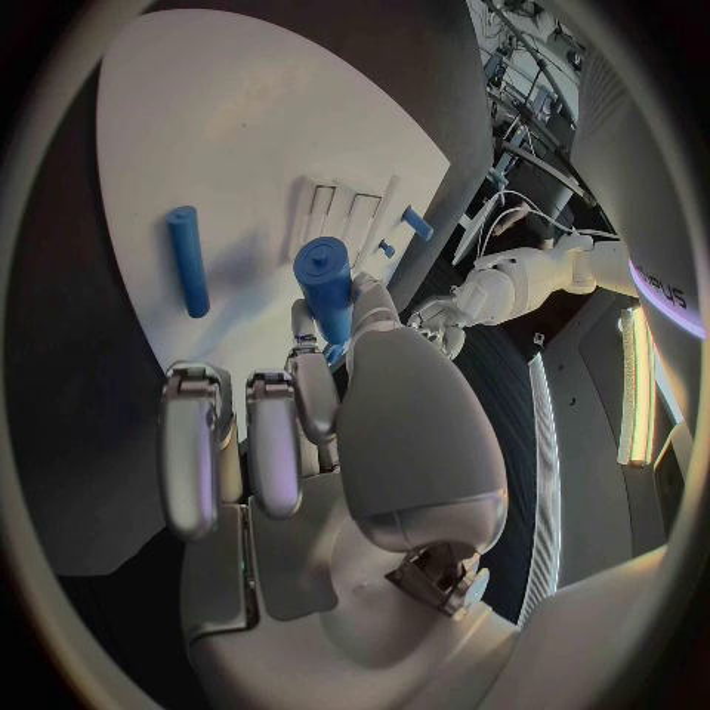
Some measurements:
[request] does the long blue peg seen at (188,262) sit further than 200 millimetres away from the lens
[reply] no
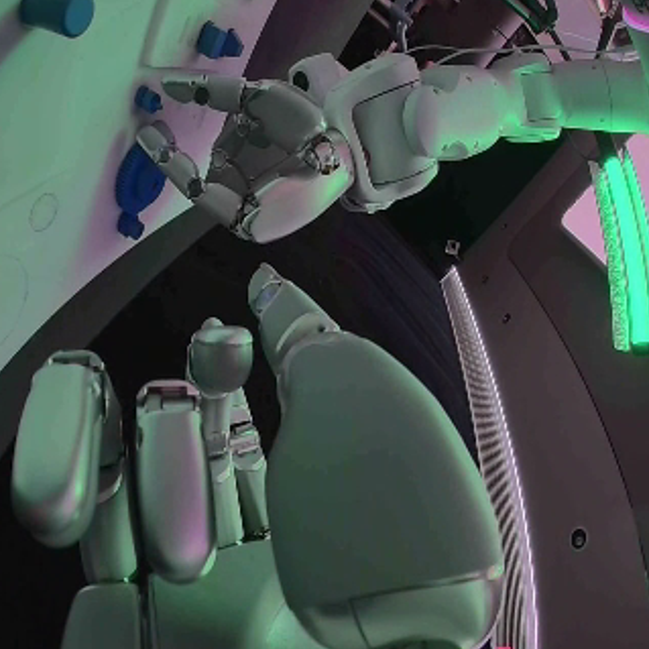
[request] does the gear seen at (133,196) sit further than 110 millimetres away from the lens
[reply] yes
